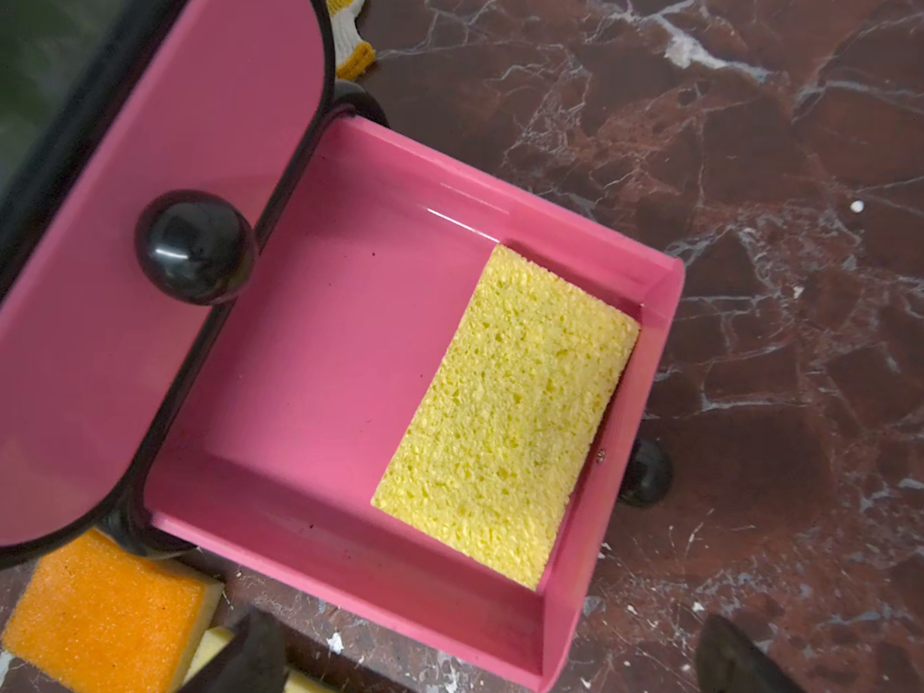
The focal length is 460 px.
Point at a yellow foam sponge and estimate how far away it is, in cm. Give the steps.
Location: (479, 479)
Opposite edges: (452, 547), (578, 288)
Size in pixels = sqrt((578 - 452)^2 + (547 - 288)^2) = 288 px
True size ≈ 12.0 cm
Depth = focal length * true size / size in pixels = 460 * 12.0 / 288 = 19.2 cm
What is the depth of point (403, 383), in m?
0.214
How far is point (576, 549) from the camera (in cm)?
18.7
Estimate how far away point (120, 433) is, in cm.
14.3
